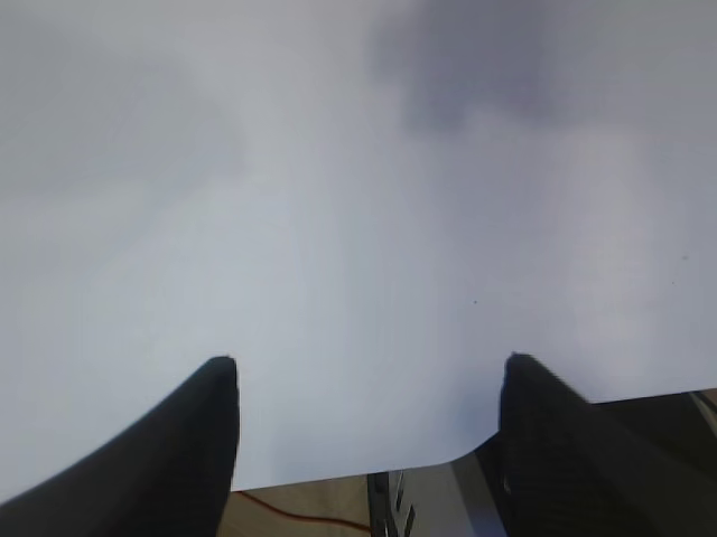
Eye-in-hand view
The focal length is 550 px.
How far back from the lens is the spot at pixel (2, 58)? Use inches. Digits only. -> 10
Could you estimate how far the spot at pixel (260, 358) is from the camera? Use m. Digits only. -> 0.28
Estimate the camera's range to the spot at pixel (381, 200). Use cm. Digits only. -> 27
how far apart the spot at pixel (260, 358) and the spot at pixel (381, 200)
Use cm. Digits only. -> 10
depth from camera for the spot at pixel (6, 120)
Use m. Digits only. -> 0.25
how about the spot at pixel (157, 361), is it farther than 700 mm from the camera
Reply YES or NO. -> NO
